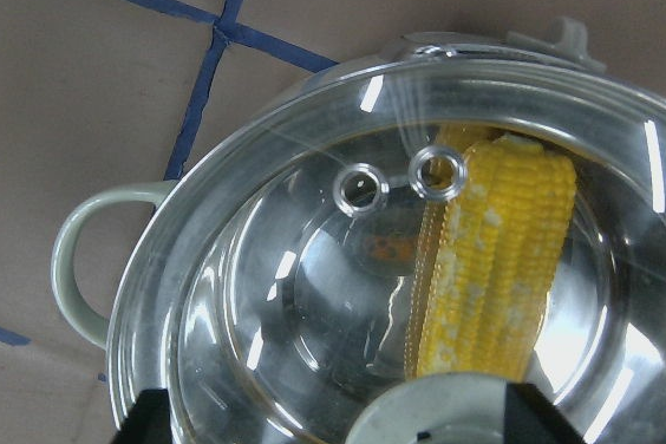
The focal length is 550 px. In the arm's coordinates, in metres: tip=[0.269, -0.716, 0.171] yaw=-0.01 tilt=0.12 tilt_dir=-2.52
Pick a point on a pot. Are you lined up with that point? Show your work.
Pot: pixel (265, 302)
Where the gripper would land: (339, 261)
Offset right in the picture ≈ -0.039 m
Offset up in the picture ≈ -0.019 m
Picture right, in the arm's axes = (cos(yaw), sin(yaw)) = (cos(-0.01), sin(-0.01)) = (1.000, -0.010)
Picture up, in the arm's axes = (-sin(yaw), cos(yaw)) = (0.010, 1.000)
Move = offset right · picture right + offset up · picture up = -0.039 · (1.000, -0.010) + (-0.019) · (0.010, 1.000) = (-0.039, -0.019) m
Target = tip + move = (0.269, -0.716) + (-0.039, -0.019) = (0.230, -0.735) m
Distance to move = √((-0.039)² + (-0.019)²) = 0.043 m
Lined up (within 0.02 m)? 0.043 ≥ 0.02, so no
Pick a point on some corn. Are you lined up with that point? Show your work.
Corn: pixel (504, 229)
Where the gripper would land: (339, 261)
Offset right in the picture ≈ 0.067 m
Offset up in the picture ≈ 0.034 m
Picture right, in the arm's axes = (cos(yaw), sin(yaw)) = (cos(-0.01), sin(-0.01)) = (1.000, -0.010)
Picture up, in the arm's axes = (-sin(yaw), cos(yaw)) = (0.010, 1.000)
Move = offset right · picture right + offset up · picture up = 0.067 · (1.000, -0.010) + 0.034 · (0.010, 1.000) = (0.067, 0.033) m
Target = tip + move = (0.269, -0.716) + (0.067, 0.033) = (0.336, -0.683) m
Distance to move = √(0.067² + 0.033²) = 0.075 m
Lined up (within 0.02 m)? 0.075 ≥ 0.02, so no
